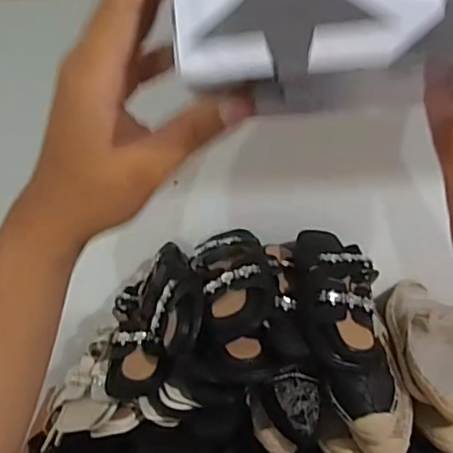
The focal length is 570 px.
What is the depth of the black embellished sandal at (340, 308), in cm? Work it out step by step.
Edges: (336, 236), (339, 364)
Physical span ≈ 18.0 cm
Span in pixels = √((339 − 336)² + (364 − 236)²) = 128 px
Depth = focal length × physical span ÷ span in pixels = 570 × 18.0 ÷ 128 = 80.2 cm
